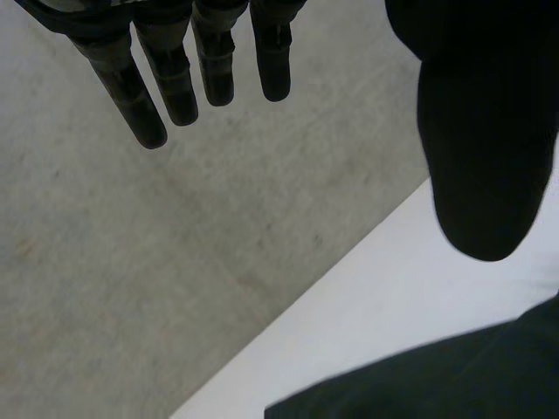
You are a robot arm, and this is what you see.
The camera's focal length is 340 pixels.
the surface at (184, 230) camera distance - 69.2 cm
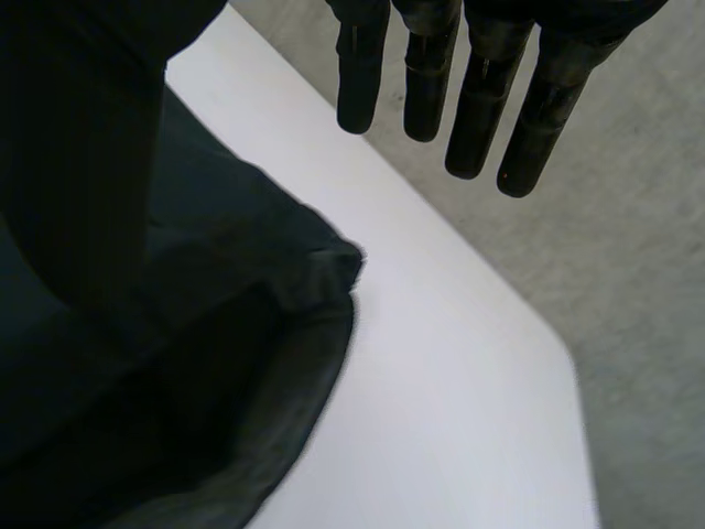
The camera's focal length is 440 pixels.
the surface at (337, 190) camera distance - 46.7 cm
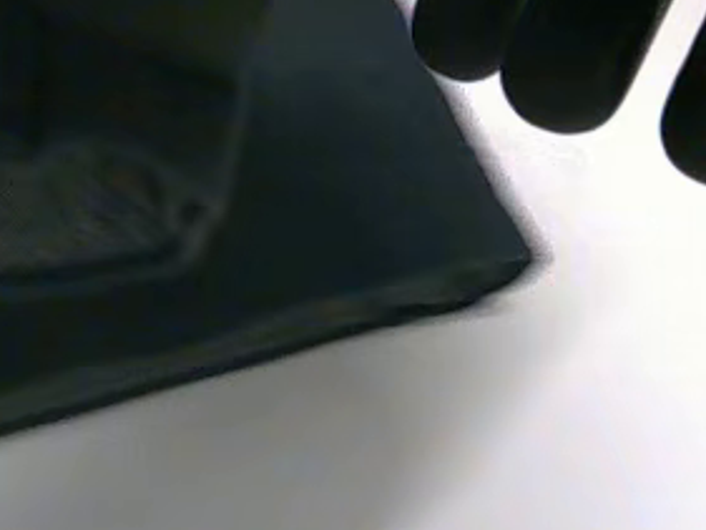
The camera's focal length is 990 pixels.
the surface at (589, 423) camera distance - 27.1 cm
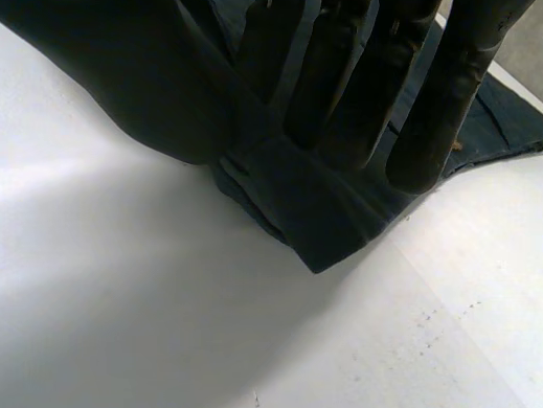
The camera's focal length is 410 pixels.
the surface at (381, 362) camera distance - 14.3 cm
